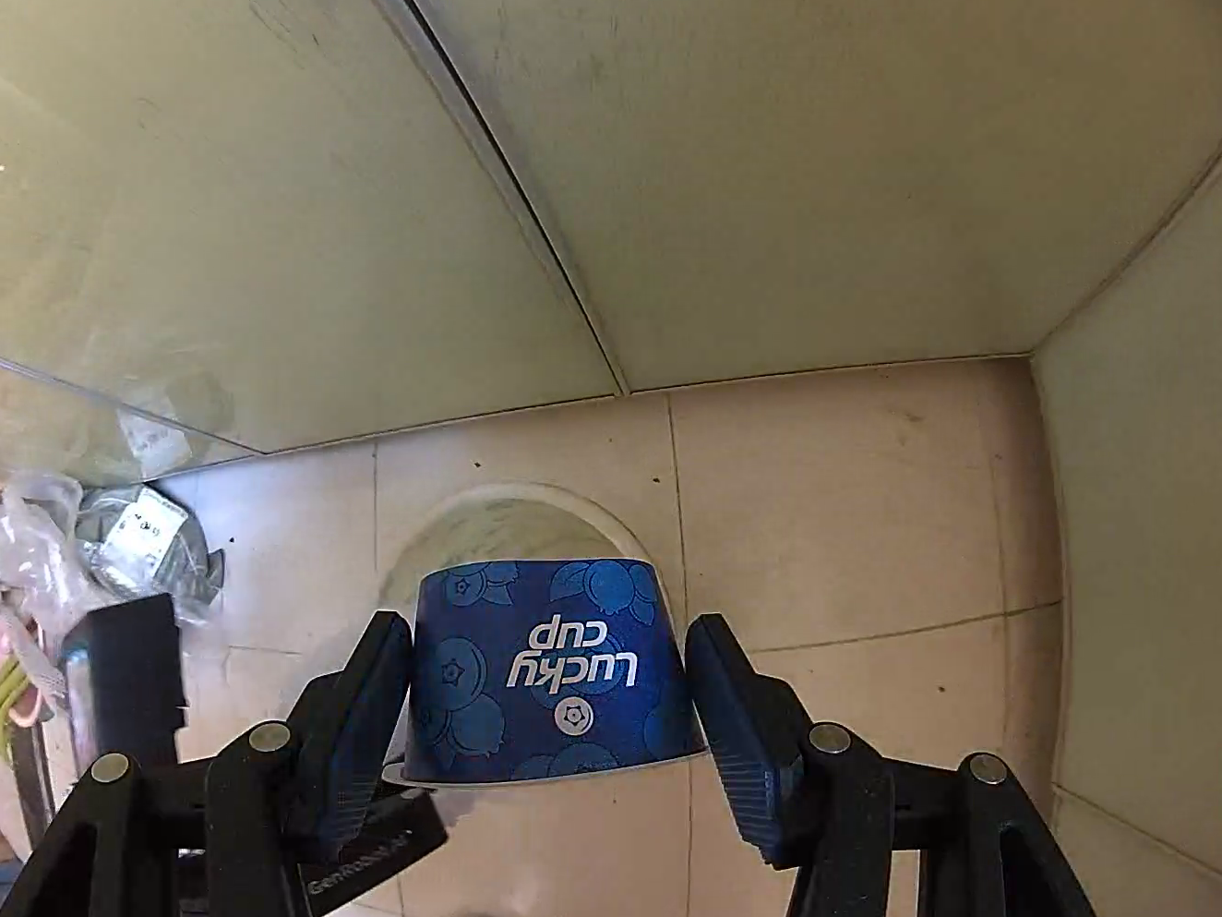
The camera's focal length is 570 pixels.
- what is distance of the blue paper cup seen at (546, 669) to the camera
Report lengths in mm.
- 95 millimetres
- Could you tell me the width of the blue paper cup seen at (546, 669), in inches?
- 2.0 inches
